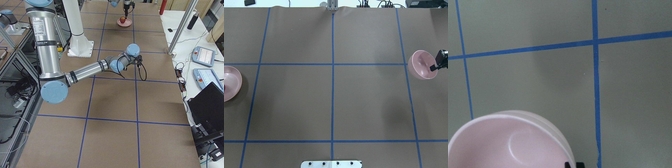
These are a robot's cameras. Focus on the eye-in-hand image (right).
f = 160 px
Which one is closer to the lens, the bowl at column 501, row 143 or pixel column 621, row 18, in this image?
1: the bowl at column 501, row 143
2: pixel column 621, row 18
1: the bowl at column 501, row 143

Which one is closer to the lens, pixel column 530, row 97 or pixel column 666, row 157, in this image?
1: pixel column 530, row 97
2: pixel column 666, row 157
2: pixel column 666, row 157

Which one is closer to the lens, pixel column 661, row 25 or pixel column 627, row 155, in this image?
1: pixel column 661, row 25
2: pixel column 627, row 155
1: pixel column 661, row 25

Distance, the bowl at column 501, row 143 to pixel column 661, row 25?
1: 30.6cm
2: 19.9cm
1: 30.6cm

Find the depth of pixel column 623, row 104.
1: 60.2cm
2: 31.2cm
2: 31.2cm

